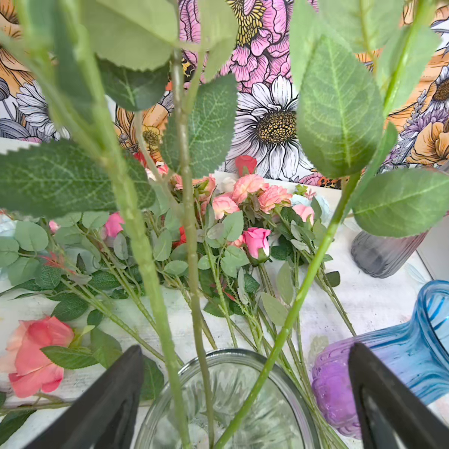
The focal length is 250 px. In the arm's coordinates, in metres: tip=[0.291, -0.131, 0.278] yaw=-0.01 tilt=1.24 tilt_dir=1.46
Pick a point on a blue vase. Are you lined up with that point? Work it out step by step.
Blue vase: pixel (435, 365)
Going straight down, the gripper lands at: (180, 434)
Offset right in the image ≈ 0.184 m
Offset up in the image ≈ 0.031 m
Image right, in the arm's axes = (cos(yaw), sin(yaw)) = (cos(-0.01), sin(-0.01)) = (1.000, -0.010)
Image up, in the arm's axes = (-sin(yaw), cos(yaw)) = (0.010, 1.000)
Move = offset right × image right + offset up × image up = 0.184 × (1.000, -0.010) + 0.031 × (0.010, 1.000) = (0.184, 0.029) m
Target = tip + move = (0.291, -0.131) + (0.184, 0.029) = (0.475, -0.102) m
Length of the move = √(0.184² + 0.029²) = 0.186 m
Lined up (within 0.02 m)? 0.186 ≥ 0.02, so no
